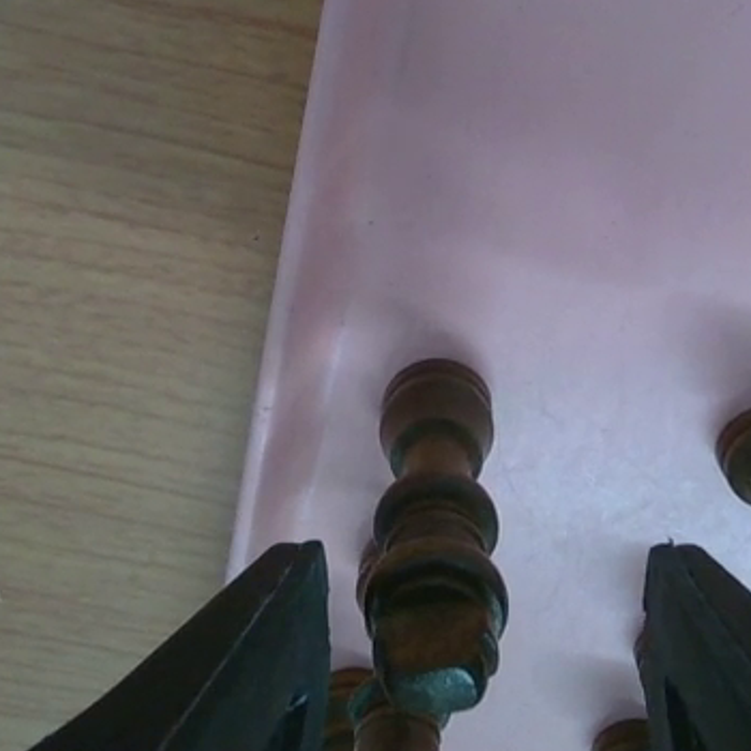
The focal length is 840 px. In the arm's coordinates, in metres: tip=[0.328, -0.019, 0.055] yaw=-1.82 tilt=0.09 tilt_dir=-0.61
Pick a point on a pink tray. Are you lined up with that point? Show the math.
Pink tray: at (728, 91)
Going straight down, the gripper lands at: (489, 596)
Offset right in the image ≈ 0.034 m
Offset up in the image ≈ 0.052 m
Image right, in the arm's axes = (cos(yaw), sin(yaw)) = (cos(-1.82), sin(-1.82)) = (-0.247, -0.969)
Image up, in the arm's axes = (-sin(yaw), cos(yaw)) = (0.969, -0.247)
Move = offset right * image right + offset up * image up = 0.034 * (-0.247, -0.969) + 0.052 * (0.969, -0.247) = (0.042, -0.046) m
Goal = tip + move = (0.328, -0.019) + (0.042, -0.046) = (0.370, -0.065) m
Length of the move = sqrt(0.042^2 + (-0.046)^2) = 0.062 m
Lined up (within 0.02 m)? 0.062 >= 0.02, so no
